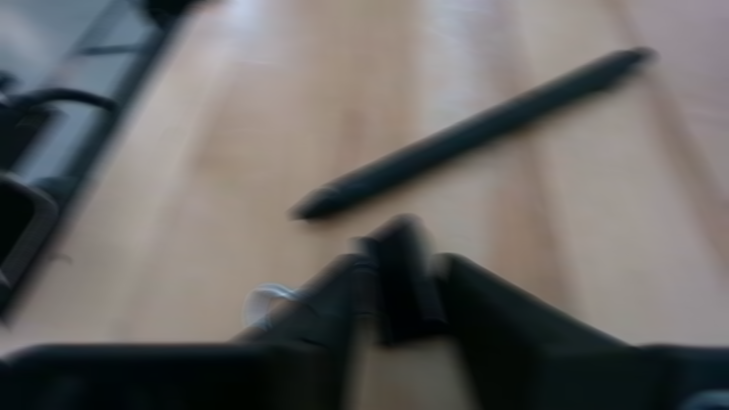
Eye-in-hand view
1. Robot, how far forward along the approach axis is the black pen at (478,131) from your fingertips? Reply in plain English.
1.4 cm.
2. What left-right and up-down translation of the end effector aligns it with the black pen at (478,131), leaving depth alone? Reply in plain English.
Move 2.3 cm to the right and 3.8 cm up.
